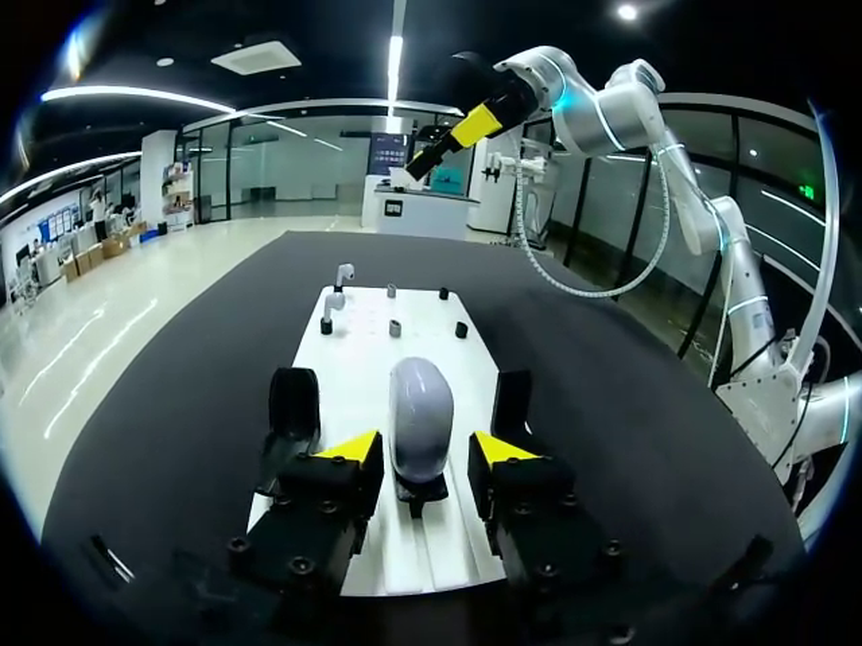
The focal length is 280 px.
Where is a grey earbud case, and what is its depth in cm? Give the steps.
Position in the image: (422, 419)
Opposite edges: (391, 420), (453, 420)
Size in pixels = 453 − 391 = 62 px
Real size ≈ 2.2 cm
Depth = focal length × real size ÷ size in pixels = 280 × 2.2 ÷ 62 = 9.9 cm
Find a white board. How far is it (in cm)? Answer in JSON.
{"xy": [406, 544], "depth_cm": 9.6}
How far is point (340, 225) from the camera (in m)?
3.74
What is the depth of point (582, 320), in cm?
35.1
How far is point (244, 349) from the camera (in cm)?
20.2
